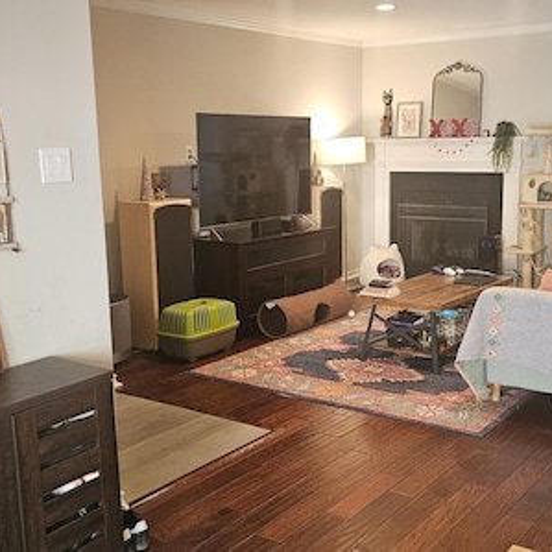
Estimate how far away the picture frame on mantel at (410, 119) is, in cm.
763.3
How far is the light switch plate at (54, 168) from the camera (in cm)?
263.9
